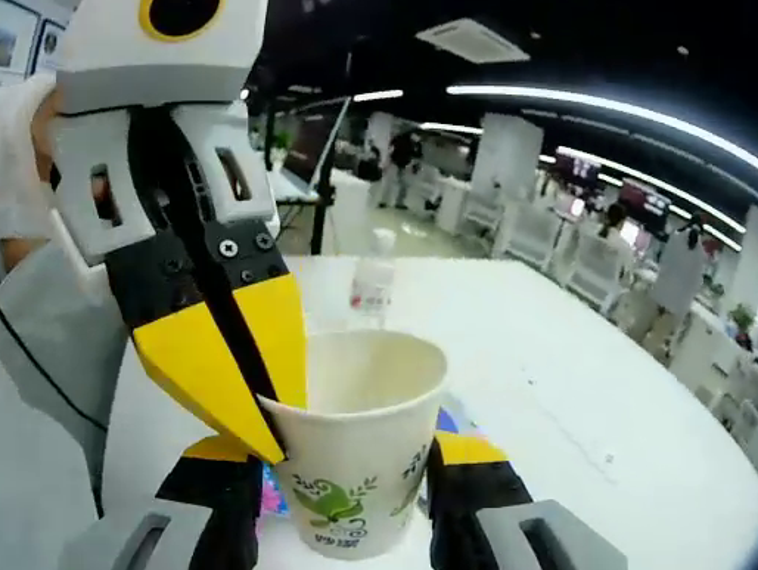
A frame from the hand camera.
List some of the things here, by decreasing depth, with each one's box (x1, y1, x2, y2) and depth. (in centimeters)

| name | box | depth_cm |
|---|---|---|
| white chair | [459, 190, 504, 254] | 355.5 |
| white chair | [494, 202, 562, 273] | 261.5 |
| ceiling air conditioner | [416, 18, 529, 63] | 209.8 |
| white chair | [562, 235, 628, 315] | 192.1 |
| clear plastic bottle | [350, 229, 395, 328] | 40.9 |

